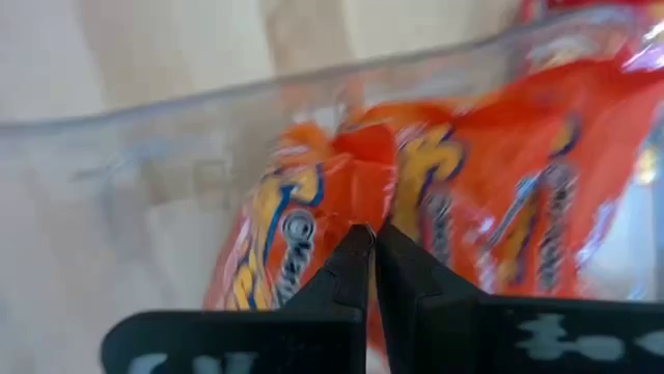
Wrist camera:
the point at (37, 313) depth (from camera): 19 centimeters
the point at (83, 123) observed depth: 18 centimeters
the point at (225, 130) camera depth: 19 centimeters
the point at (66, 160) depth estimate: 18 centimeters
